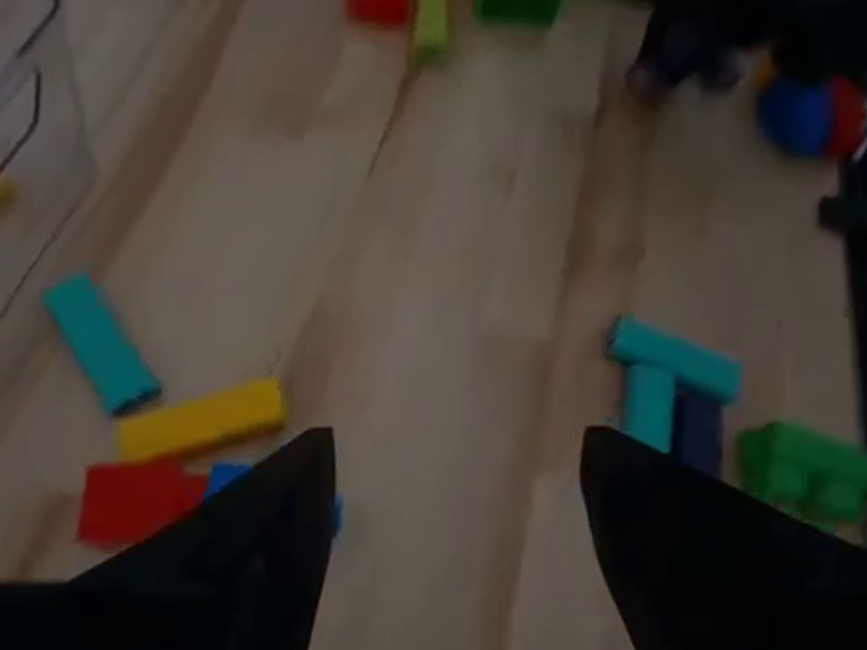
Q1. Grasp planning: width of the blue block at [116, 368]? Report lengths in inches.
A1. 0.9 inches.

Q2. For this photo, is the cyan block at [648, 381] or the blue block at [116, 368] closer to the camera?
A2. The blue block.

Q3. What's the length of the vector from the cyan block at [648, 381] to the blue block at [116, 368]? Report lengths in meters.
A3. 0.279 meters.

